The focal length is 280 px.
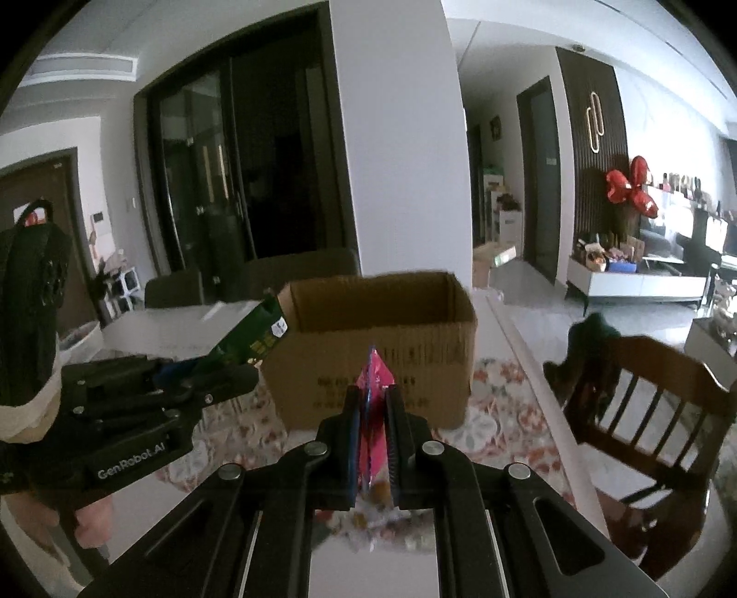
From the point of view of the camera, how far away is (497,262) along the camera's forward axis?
180.1 centimetres

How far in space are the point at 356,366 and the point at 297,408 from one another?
10.4cm

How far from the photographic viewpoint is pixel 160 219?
157.7 cm

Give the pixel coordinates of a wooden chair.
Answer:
(645,414)

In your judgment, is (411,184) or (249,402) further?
(411,184)

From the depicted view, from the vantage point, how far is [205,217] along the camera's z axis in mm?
1586

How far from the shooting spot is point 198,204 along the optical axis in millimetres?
1549

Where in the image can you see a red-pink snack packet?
[372, 414]

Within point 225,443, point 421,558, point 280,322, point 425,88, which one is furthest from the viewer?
point 425,88

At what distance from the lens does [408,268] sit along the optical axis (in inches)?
58.57

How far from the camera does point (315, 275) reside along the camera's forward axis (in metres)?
0.780

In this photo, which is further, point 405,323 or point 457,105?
point 457,105

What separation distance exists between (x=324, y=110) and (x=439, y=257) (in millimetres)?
1039

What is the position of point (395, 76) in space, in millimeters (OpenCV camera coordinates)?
(110, -1176, 1017)

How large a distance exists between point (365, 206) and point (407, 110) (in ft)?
1.808

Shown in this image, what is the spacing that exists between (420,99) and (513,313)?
5.467 feet

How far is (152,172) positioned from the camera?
1407mm

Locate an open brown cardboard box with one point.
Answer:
(329, 354)

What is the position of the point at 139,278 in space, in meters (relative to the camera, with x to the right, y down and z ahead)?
(-1.885, -0.309, 1.703)

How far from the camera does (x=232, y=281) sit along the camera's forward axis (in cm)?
178.3
